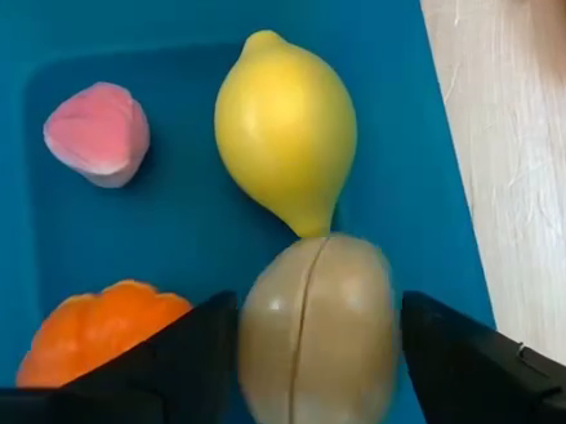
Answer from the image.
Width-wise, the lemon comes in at 4.5 centimetres.
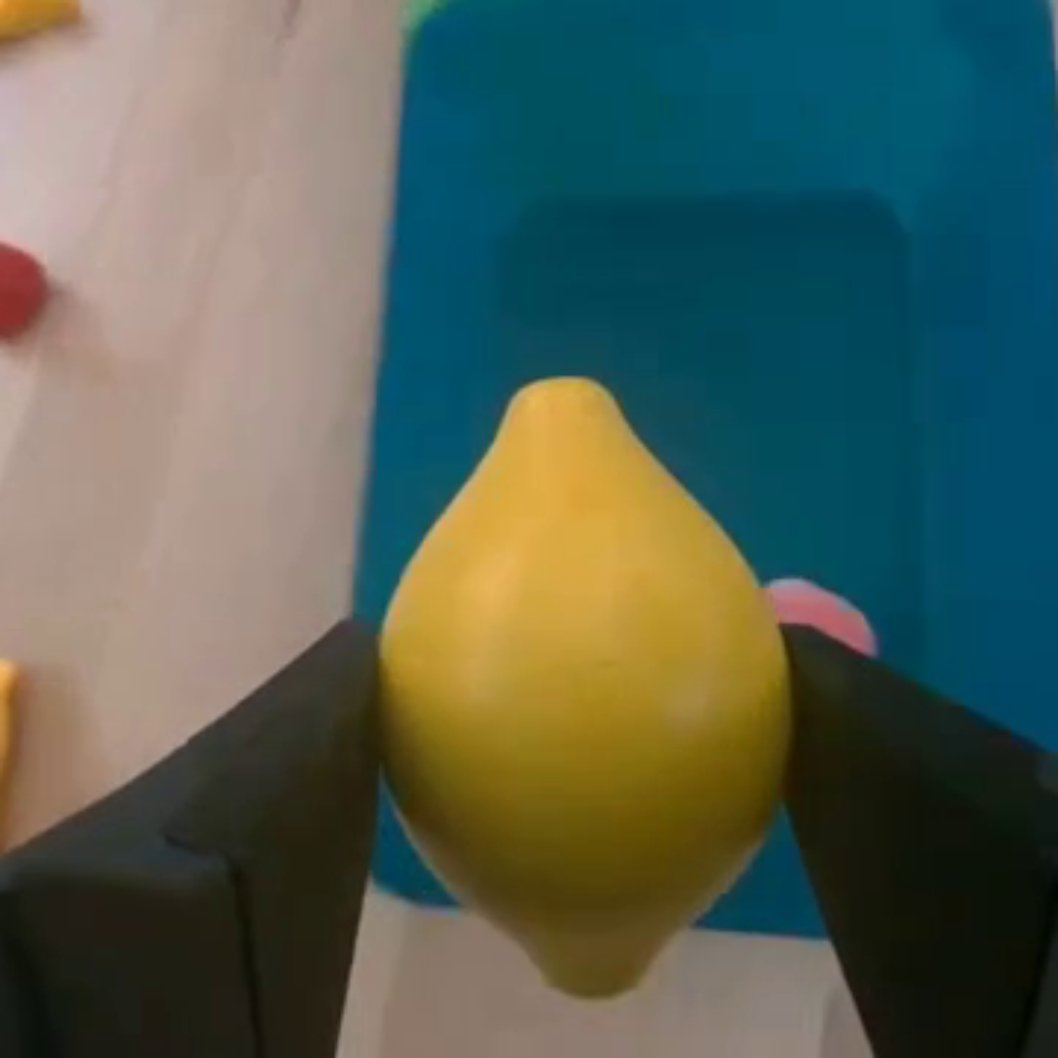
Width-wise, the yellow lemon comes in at 4.5 centimetres.
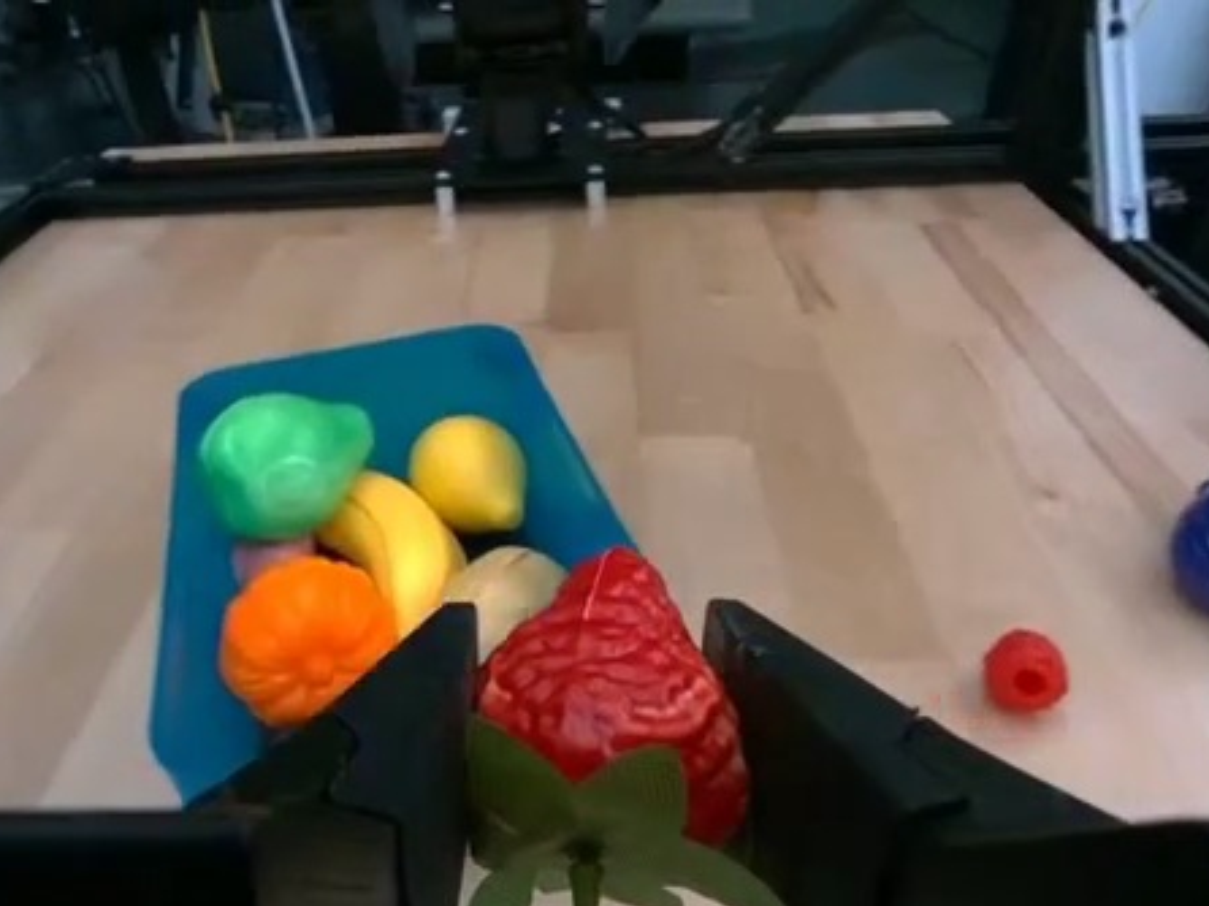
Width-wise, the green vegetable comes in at 5.2 centimetres.
